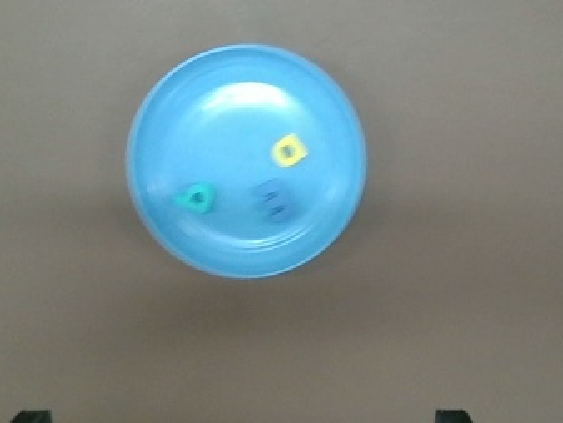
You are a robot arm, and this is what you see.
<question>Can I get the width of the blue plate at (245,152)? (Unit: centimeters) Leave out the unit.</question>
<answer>20.1</answer>
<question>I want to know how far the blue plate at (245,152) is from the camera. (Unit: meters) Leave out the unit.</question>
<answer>0.563</answer>
